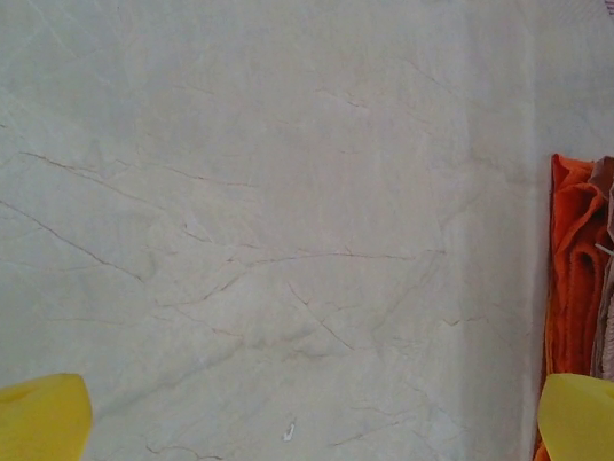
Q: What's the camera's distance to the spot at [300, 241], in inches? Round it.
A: It's 8in away.
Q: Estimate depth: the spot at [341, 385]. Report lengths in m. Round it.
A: 0.24m, roughly.
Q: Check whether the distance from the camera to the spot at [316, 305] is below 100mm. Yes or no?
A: no
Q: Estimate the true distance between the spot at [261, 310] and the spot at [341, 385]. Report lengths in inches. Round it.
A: Roughly 3in.
